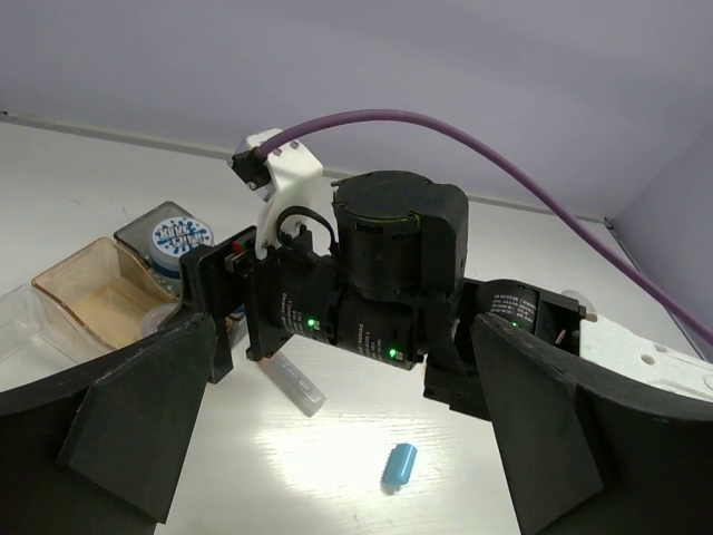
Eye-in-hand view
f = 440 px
Q1. how far the surface at (132, 181) from the surface at (169, 158)
a) 7.3 cm
b) 3.6 cm
A1. a

Q2. Give the 3D distance separating the surface at (10, 181) and the surface at (534, 31).
a) 72.4 cm
b) 302.8 cm
c) 148.1 cm
A2. a

Q3. So which is further, the surface at (534, 31) or the surface at (44, 252)?
a) the surface at (534, 31)
b) the surface at (44, 252)
A3. a

Q4. Which one is deeper in the image, the surface at (169, 158) or the surface at (537, 459)?
a) the surface at (169, 158)
b) the surface at (537, 459)
A4. a

Q5. Relative to the camera, is the surface at (379, 341) nearer than the surface at (132, 181)?
a) Yes
b) No
A5. a

Q6. In this picture, how far from the camera is the surface at (10, 181)?
a) 83.0 cm
b) 51.0 cm
c) 135.3 cm
d) 220.4 cm
A6. b

Q7. How far apart, point to point, are the surface at (537, 459) and the surface at (379, 341)?
a) 16.0 cm
b) 42.5 cm
c) 26.1 cm
d) 69.3 cm
A7. a

